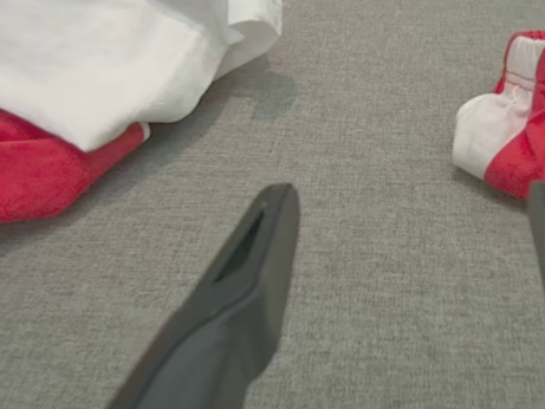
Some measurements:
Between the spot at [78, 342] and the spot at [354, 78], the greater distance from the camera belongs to the spot at [354, 78].
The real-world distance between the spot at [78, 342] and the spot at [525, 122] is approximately 154mm.
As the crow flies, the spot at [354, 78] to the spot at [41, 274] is 139mm.
